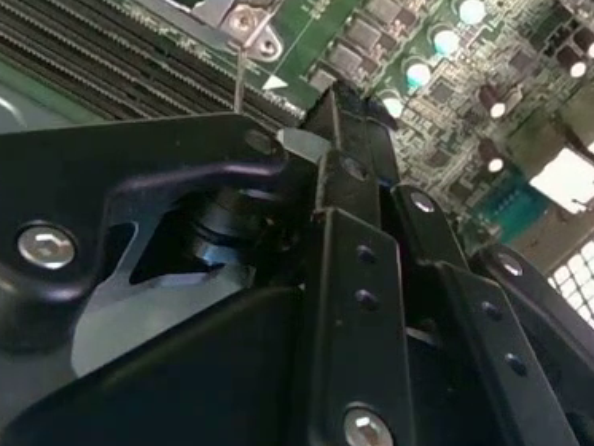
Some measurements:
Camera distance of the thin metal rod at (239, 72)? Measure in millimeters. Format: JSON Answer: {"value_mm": 208}
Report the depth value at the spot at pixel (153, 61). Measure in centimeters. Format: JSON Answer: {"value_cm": 20.8}
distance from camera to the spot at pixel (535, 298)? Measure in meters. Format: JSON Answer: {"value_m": 0.110}
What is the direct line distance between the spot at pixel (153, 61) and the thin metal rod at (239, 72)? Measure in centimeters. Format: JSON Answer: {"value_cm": 2.9}
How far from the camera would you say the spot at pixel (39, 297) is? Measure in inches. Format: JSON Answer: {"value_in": 2.6}
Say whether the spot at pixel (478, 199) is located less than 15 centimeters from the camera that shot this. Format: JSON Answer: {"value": false}
